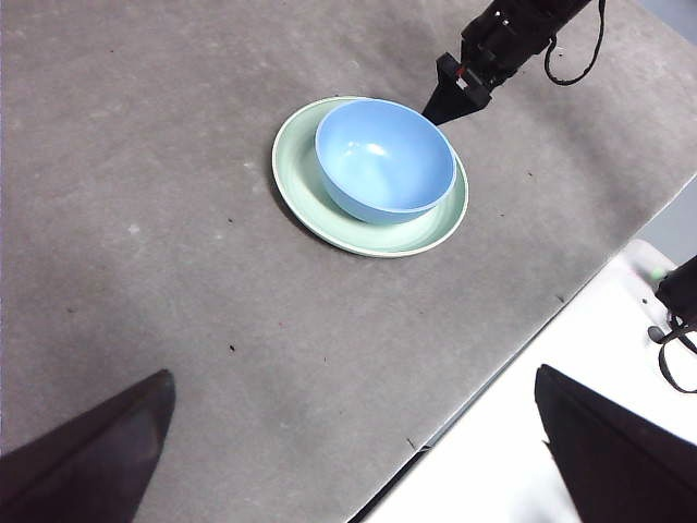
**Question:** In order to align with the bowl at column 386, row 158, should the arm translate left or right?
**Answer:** Right

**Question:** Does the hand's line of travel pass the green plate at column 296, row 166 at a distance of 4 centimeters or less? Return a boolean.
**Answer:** False

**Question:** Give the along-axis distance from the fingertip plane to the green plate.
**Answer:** 38.8 centimeters

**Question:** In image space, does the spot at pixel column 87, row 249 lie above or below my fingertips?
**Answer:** Above

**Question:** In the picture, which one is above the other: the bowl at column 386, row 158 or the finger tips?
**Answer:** The bowl at column 386, row 158

